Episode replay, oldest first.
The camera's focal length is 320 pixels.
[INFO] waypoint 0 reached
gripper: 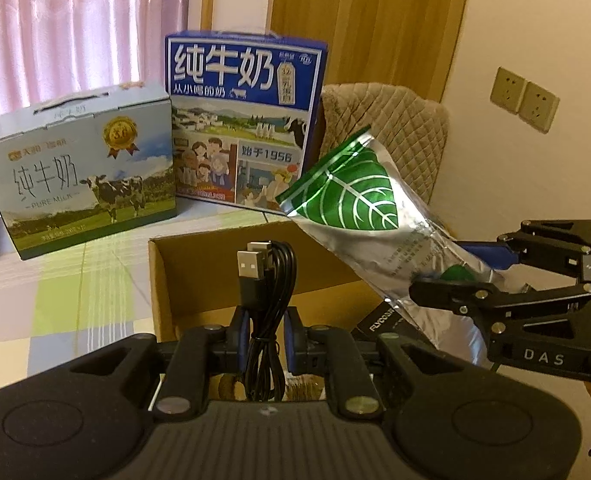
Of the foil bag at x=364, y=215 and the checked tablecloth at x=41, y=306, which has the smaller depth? the foil bag
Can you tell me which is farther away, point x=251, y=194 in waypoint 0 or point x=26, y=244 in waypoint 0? point x=251, y=194 in waypoint 0
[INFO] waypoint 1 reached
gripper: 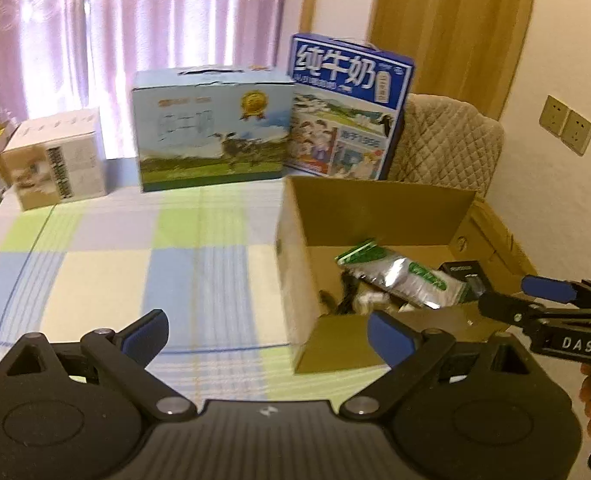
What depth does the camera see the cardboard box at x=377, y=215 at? 19.0 inches
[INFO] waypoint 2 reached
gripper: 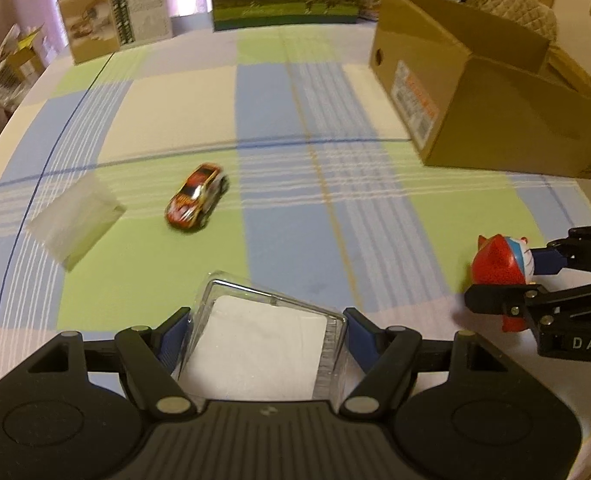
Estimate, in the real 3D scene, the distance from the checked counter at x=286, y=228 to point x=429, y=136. 6.5 inches
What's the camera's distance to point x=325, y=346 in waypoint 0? 3.9 inches
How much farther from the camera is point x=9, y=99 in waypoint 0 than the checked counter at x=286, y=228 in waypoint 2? 22.0 inches
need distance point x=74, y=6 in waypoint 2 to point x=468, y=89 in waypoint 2 21.3 inches
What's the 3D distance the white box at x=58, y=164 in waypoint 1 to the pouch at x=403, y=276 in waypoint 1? 22.6 inches
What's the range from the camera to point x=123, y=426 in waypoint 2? 1.9 inches
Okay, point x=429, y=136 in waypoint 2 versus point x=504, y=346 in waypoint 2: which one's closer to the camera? point x=504, y=346 in waypoint 2
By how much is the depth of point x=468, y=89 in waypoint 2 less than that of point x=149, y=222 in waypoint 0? 9.9 inches
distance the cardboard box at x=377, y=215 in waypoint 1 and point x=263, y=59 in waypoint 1 43.6 inches
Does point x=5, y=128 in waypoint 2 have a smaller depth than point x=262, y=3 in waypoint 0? yes
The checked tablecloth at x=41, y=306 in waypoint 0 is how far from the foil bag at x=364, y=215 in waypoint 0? 16.1 inches
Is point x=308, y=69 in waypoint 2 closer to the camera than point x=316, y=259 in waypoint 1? yes
